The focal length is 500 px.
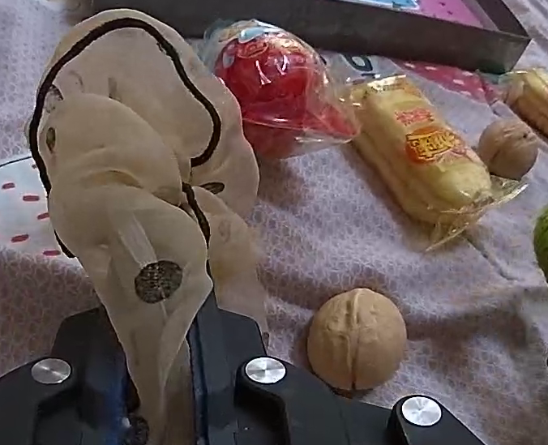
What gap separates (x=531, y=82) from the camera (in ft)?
0.945

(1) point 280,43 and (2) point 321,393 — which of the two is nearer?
(2) point 321,393

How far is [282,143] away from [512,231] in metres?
0.125

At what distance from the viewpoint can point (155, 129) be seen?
109 millimetres

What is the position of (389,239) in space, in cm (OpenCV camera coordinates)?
(4.6, 0.8, 19.7)

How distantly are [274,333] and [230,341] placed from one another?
6.8 cm

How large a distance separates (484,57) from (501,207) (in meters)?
0.139

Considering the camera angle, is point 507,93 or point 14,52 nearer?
point 14,52

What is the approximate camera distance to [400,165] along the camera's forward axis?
0.206m

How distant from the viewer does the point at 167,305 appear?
89mm

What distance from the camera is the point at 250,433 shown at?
7.6 cm

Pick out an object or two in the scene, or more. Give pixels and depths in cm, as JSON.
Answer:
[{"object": "scrunchie", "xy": [139, 156], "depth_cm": 9.8}]

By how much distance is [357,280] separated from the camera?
0.179m

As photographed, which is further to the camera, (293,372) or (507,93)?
(507,93)

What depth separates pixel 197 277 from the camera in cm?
9.2

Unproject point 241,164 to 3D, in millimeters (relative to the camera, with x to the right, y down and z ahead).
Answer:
(-9, -16, 140)

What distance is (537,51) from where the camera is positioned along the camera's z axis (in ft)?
1.207

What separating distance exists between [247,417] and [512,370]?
0.138 m
